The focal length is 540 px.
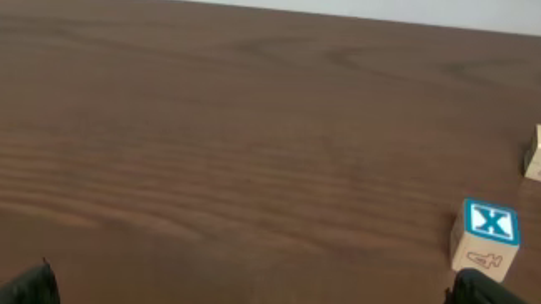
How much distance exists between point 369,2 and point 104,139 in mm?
340

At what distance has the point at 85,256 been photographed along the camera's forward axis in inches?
12.06

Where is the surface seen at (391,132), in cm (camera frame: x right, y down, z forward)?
(9.4, -1.6, 42.8)

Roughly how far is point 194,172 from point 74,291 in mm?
114

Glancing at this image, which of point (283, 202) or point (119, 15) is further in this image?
point (119, 15)

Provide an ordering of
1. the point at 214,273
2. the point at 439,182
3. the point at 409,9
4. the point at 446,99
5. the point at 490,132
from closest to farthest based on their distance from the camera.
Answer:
the point at 214,273 → the point at 439,182 → the point at 490,132 → the point at 446,99 → the point at 409,9

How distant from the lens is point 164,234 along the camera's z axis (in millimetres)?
325

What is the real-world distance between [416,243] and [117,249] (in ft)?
0.583

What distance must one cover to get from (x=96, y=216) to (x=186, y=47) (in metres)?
0.230

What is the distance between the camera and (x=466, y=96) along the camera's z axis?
1.586ft

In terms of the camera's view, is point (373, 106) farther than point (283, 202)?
Yes

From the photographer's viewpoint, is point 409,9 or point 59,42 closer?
point 59,42

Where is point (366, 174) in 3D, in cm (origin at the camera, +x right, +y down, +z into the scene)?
(6.7, 1.5, 38.6)

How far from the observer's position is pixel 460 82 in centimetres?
50.2

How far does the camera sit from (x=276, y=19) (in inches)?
22.93

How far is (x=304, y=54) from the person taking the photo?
52.3cm

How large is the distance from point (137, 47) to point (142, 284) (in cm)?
27.5

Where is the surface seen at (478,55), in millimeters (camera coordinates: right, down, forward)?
(211, -98, 549)

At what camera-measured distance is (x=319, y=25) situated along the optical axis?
22.63 inches

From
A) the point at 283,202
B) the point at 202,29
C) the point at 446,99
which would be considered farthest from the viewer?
the point at 202,29

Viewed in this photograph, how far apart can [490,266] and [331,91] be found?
209mm

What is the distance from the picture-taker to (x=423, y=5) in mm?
586

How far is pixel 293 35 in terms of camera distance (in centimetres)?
55.1
